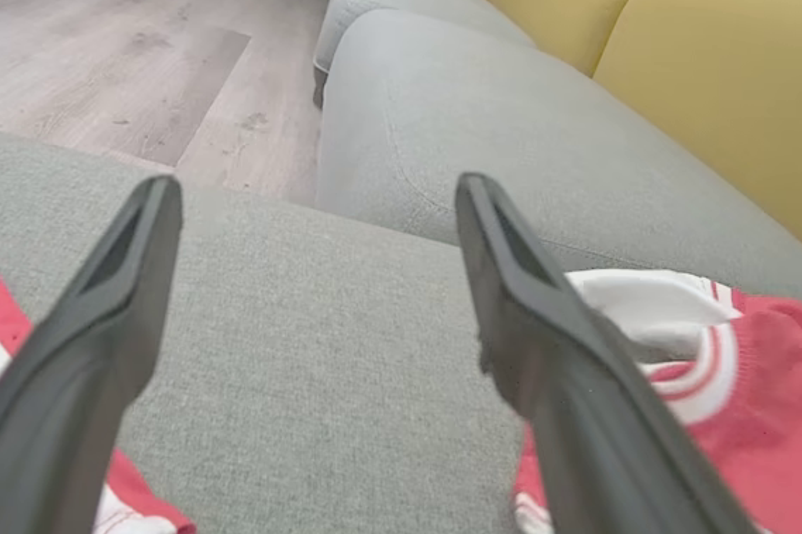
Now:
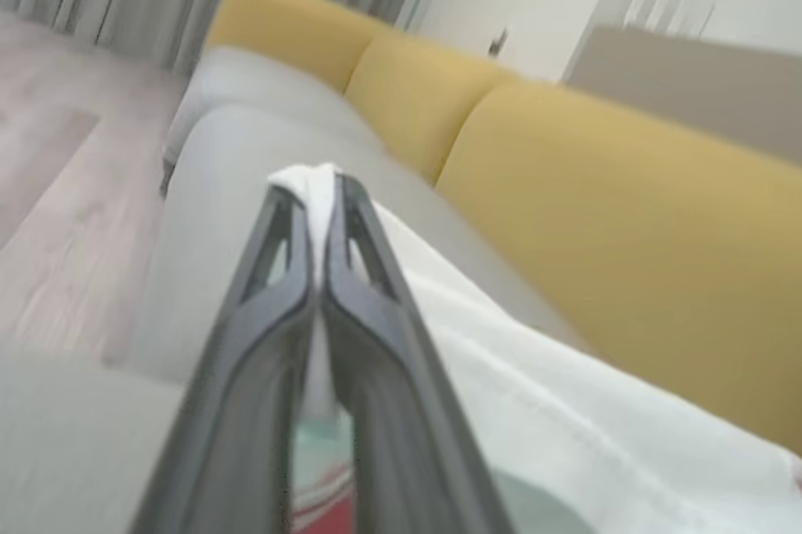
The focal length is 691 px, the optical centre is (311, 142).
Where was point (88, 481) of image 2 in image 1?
[332, 275]
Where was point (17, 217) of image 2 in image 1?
[191, 126]
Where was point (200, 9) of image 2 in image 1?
out of view
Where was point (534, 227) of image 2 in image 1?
[705, 107]
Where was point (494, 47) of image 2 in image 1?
out of view
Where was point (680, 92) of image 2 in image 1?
out of view
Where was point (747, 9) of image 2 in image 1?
out of view
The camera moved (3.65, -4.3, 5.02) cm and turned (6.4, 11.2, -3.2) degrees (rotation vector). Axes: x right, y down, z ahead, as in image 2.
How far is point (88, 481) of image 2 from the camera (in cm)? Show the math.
Same point in image 1: (332, 275)
Lens distortion: small
Corrected for the turn = (332, 275) rotated by (-6.4, -11.2, 3.2) degrees = (184, 357)
Shift in y = 357 - 481 = -124 px
Pixels from centre = 357 - 142 = 215 px
Depth = (focal length * move down - pixels from centre * move ahead) / shift = (691 * (-4.3) - 215 * 5.02) / (-124) = (-2971.3 - 1079.3) / (-124) = -4050.6 / (-124) = 32.7 cm
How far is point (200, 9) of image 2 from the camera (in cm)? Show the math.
Same point in image 1: out of view, so can't triangulate
Depth: about 356.9 cm
